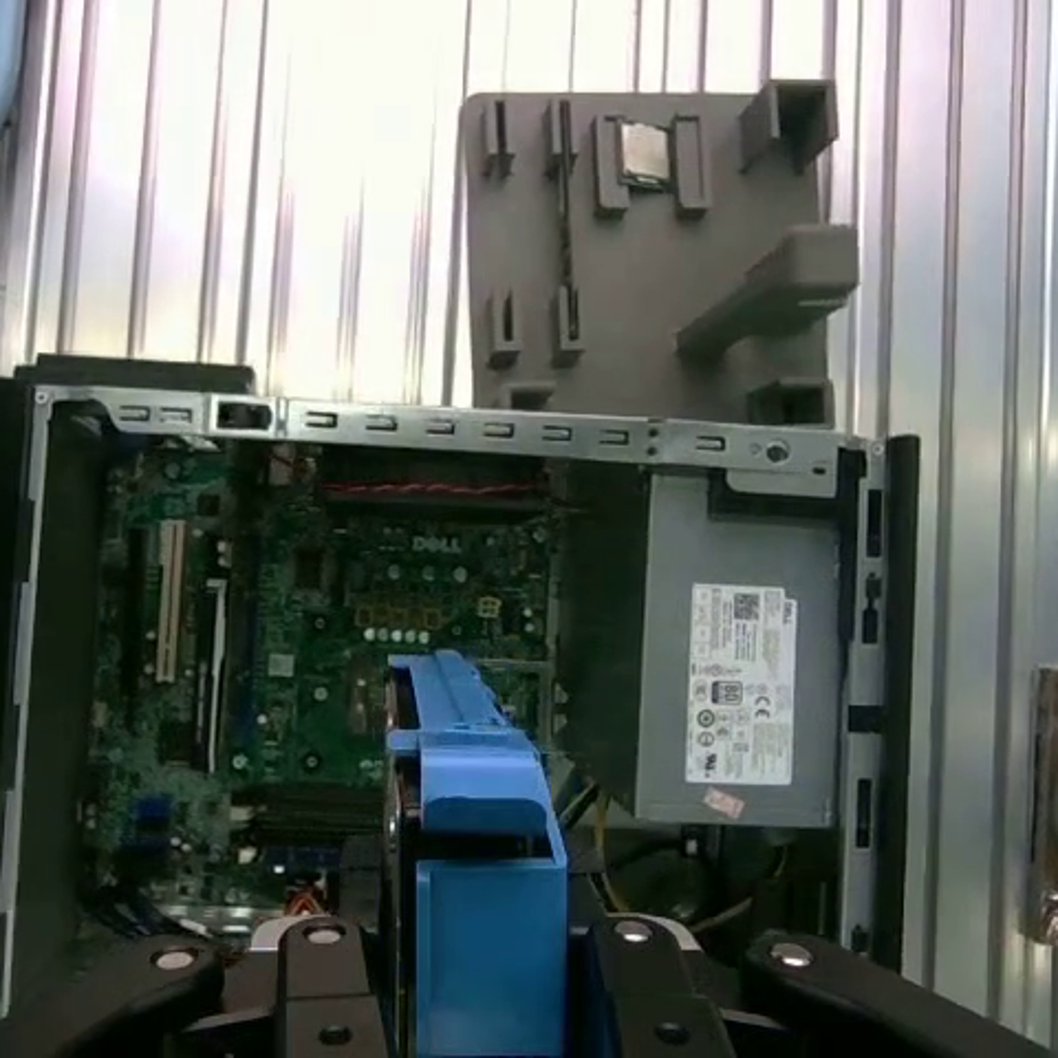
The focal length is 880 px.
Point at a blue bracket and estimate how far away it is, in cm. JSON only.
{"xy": [490, 909], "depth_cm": 12.2}
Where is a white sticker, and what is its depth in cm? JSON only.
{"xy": [741, 627], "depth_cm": 34.4}
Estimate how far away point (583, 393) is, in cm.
49.8
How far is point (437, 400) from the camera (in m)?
0.503
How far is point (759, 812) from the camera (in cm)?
34.1
